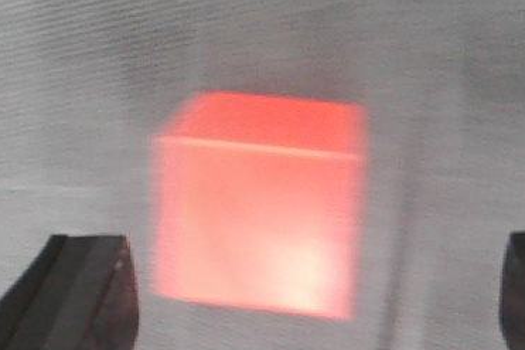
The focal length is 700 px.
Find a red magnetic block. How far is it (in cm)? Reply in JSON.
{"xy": [259, 176], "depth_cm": 13.0}
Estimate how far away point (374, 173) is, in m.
0.165
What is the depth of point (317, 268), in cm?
13.3
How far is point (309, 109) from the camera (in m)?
0.154
